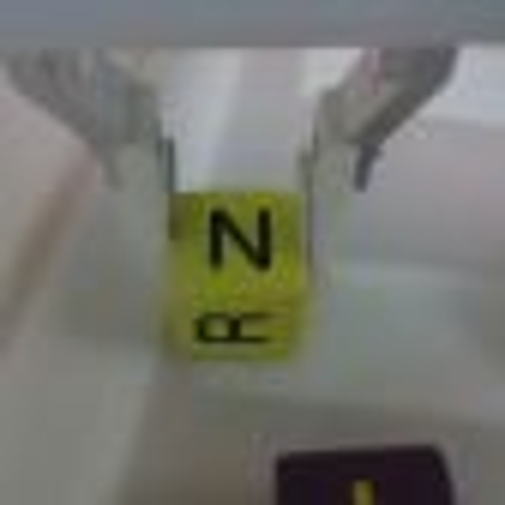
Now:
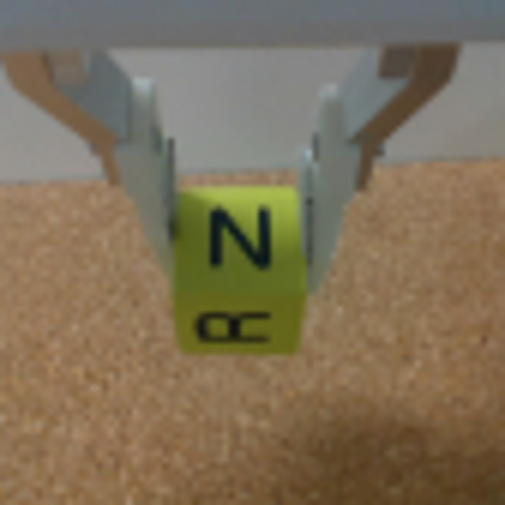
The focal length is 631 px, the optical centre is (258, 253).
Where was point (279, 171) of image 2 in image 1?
out of view
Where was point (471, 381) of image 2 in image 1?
out of view
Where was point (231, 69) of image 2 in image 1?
out of view
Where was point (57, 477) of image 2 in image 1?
out of view
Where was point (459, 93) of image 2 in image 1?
out of view
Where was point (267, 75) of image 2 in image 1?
out of view
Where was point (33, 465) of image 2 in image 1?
out of view
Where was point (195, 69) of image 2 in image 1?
out of view
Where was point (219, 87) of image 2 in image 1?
out of view
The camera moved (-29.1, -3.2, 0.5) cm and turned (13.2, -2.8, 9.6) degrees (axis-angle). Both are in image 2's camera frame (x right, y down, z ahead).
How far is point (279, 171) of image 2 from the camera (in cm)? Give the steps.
Match in image 1: out of view, so can't triangulate
Depth: about 37.5 cm
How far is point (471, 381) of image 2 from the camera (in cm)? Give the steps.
Match in image 1: out of view, so can't triangulate
Depth: about 25.2 cm
